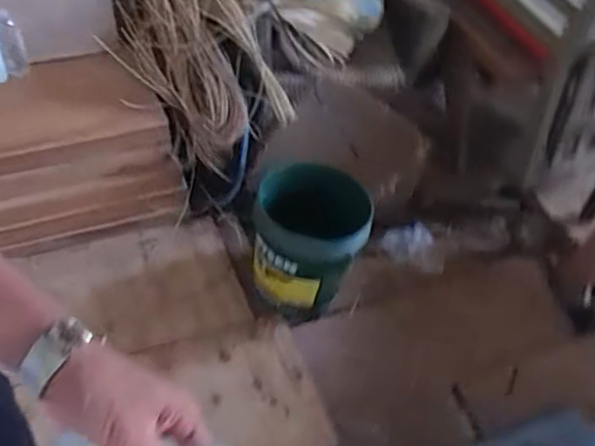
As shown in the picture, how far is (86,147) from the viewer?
157.6 cm

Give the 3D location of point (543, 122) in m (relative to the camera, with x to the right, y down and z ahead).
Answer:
(0.809, -0.331, 2.058)

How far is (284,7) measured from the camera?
62.85 inches

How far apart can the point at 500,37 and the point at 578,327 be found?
89.6cm

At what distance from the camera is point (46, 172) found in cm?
157.7

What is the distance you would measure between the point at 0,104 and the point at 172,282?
0.644 meters

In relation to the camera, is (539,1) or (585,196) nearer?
(539,1)

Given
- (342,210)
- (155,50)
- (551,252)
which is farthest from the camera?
(551,252)

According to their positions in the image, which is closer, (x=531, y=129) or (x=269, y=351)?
(x=269, y=351)

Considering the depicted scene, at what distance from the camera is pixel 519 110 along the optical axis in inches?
81.74

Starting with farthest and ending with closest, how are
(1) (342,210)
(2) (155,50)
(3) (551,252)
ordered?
(3) (551,252)
(2) (155,50)
(1) (342,210)

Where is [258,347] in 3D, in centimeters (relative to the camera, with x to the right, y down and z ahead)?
(-9.8, 31.0, 155.1)

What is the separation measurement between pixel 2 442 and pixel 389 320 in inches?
41.94

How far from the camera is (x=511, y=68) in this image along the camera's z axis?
6.506 feet

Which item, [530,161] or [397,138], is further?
[530,161]

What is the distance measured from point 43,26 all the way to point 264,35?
30.13 inches

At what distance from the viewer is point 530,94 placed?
200.5 centimetres

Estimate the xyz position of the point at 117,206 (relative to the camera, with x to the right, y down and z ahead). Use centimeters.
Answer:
(-49.6, -4.4, 172.4)

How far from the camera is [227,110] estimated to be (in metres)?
1.627

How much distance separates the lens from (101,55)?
1.702 meters

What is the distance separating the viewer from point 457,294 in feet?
5.212

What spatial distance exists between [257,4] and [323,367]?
92.5cm

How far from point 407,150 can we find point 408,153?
1.1 cm
